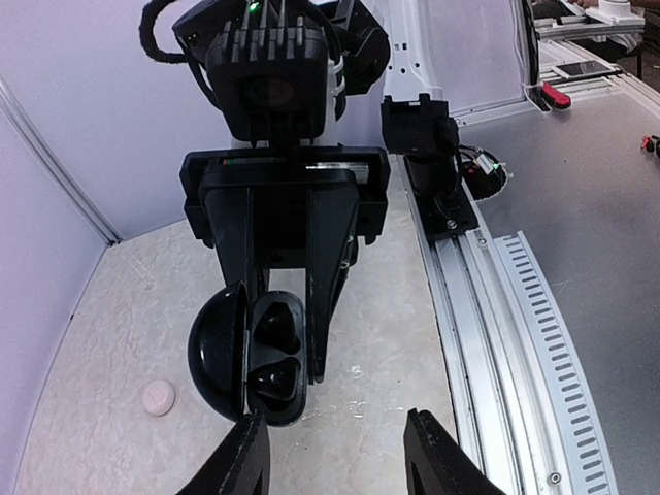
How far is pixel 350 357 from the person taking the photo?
1.233 ft

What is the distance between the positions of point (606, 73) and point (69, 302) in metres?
1.305

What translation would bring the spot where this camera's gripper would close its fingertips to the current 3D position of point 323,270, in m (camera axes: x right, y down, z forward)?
(-0.004, -0.042, 0.047)

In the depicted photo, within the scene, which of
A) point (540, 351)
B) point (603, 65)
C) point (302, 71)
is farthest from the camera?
point (603, 65)

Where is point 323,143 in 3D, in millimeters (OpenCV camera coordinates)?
(-4, -50, 170)

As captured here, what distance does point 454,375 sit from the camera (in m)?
0.319

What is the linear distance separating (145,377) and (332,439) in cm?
29.7

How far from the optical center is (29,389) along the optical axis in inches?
19.94

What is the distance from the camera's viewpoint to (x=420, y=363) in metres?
0.342

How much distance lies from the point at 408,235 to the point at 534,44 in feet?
1.399

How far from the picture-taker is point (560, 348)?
11.48 inches

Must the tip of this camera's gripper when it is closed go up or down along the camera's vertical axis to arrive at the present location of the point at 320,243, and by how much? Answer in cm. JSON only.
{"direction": "up", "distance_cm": 5.2}

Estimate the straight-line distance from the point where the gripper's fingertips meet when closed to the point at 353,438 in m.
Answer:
0.253

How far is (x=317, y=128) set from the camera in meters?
0.126

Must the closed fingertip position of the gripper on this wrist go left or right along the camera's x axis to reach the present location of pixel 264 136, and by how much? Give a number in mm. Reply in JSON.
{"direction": "left", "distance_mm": 26}

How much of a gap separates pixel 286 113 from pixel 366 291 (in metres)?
0.334

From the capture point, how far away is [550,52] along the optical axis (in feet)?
2.327

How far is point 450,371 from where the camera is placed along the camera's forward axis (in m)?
0.324

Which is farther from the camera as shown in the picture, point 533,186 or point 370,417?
point 533,186

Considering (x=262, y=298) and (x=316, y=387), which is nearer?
(x=262, y=298)

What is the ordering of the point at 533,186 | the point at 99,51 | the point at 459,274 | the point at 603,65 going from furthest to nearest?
the point at 603,65 → the point at 99,51 → the point at 533,186 → the point at 459,274

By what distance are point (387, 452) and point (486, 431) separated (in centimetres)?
9.0

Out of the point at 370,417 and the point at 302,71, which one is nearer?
the point at 302,71

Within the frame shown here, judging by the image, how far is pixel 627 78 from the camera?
21.22 inches

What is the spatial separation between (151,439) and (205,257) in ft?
1.032

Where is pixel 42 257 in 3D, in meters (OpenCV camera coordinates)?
(-0.634, 0.020, 0.626)

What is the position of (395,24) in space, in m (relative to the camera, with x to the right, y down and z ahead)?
(0.070, -0.246, 0.344)
